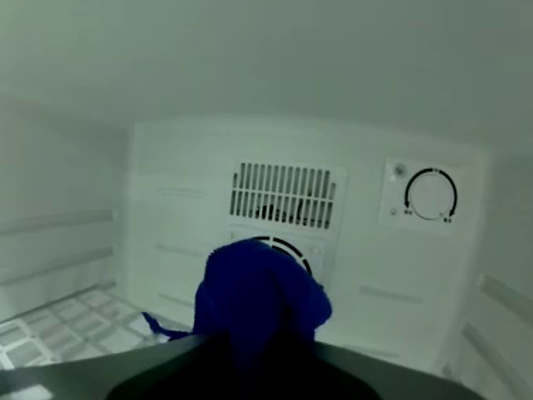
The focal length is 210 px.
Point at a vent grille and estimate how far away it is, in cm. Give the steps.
Pixel: (274, 193)
Edge pixels: (231, 189), (334, 200)
Span in pixels = sqrt((334 - 231)^2 + (200 - 189)^2) = 104 px
Actual span: about 8.7 cm
Distance = focal length * actual span / span in pixels = 210 * 8.7 / 104 = 17.6 cm
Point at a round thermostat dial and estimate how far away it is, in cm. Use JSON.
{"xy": [433, 193], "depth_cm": 13.7}
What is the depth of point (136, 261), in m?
0.23
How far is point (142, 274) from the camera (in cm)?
23.2
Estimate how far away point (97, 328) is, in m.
0.15
